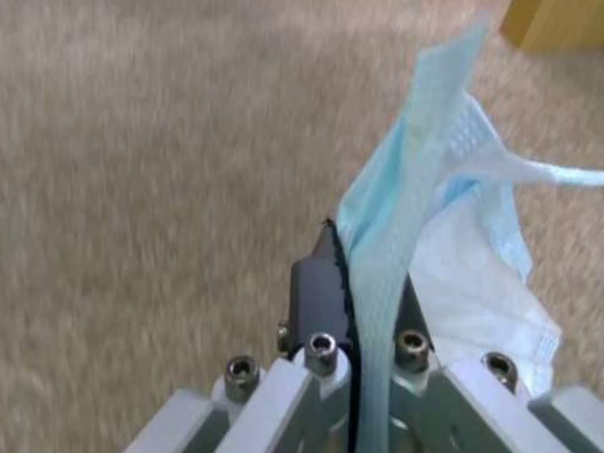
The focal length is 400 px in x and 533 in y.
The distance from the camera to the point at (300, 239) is 13.8 centimetres.
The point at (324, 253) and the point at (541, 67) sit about 20.2 centimetres from each other.
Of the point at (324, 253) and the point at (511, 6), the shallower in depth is the point at (324, 253).
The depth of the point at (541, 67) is 24.5 centimetres.
